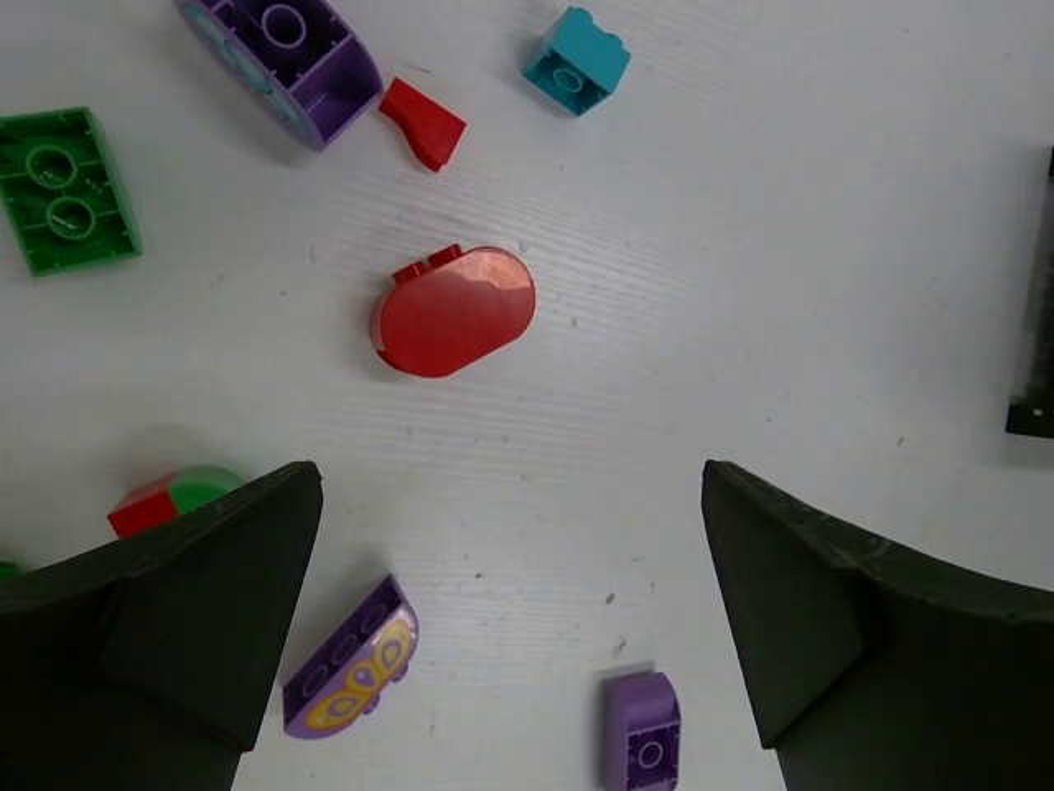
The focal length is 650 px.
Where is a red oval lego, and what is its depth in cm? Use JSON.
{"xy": [455, 308], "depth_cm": 24.3}
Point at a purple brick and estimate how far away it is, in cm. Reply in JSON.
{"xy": [364, 658], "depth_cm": 24.2}
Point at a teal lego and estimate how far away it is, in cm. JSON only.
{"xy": [580, 61], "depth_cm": 25.2}
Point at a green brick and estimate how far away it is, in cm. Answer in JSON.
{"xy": [63, 196], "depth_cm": 20.5}
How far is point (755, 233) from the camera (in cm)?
32.9
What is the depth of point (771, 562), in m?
0.11
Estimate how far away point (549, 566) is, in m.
0.30
